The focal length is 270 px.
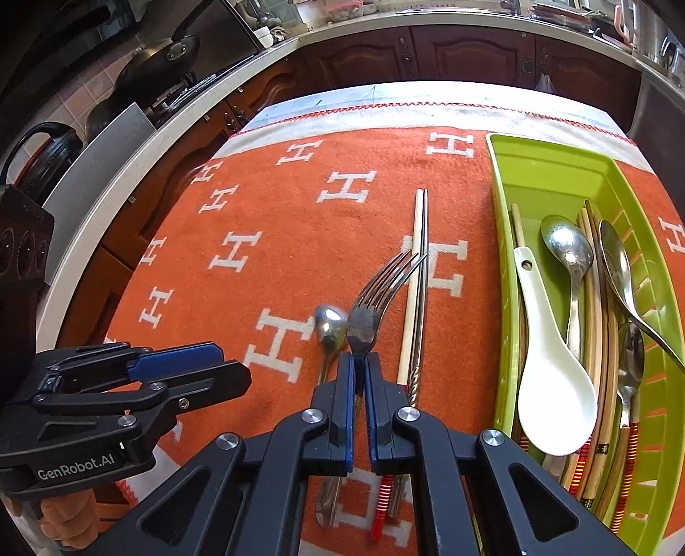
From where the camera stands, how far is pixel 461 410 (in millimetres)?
122

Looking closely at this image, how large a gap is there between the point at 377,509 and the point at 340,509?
0.074ft

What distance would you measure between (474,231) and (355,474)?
6.88 inches

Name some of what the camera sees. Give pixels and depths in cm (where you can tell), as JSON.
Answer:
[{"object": "tray", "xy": [504, 265]}, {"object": "white spoon", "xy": [548, 381], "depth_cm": 9.8}, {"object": "fork", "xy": [375, 301]}, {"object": "chopsticks", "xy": [417, 274], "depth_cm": 17.0}]

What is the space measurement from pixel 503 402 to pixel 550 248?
0.342 ft

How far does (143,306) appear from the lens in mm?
255

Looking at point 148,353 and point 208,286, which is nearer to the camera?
point 148,353

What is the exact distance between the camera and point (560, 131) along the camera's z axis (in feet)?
0.69

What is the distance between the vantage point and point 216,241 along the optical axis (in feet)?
0.86

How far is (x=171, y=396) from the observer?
8.8 centimetres

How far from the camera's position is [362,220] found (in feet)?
0.70

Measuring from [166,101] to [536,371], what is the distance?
948mm

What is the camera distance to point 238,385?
0.12 m

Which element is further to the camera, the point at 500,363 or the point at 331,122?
the point at 331,122

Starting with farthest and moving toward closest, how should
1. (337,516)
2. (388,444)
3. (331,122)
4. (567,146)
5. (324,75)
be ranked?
(324,75) > (331,122) > (567,146) > (337,516) > (388,444)

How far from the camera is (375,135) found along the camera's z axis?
0.28 m

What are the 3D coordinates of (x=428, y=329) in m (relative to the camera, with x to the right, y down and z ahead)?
(0.050, 0.030, 0.152)

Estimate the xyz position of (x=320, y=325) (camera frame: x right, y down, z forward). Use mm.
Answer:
(-13, 29, 164)
